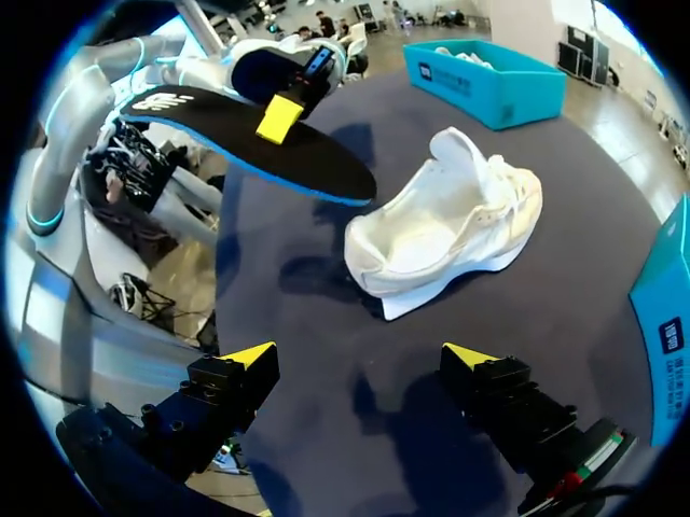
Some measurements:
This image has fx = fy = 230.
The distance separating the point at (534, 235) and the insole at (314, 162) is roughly 299 millimeters.
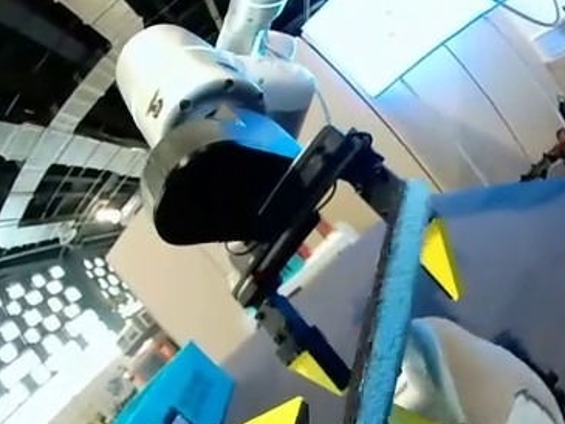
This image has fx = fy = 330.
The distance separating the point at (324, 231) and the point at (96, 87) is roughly 4704 millimeters.
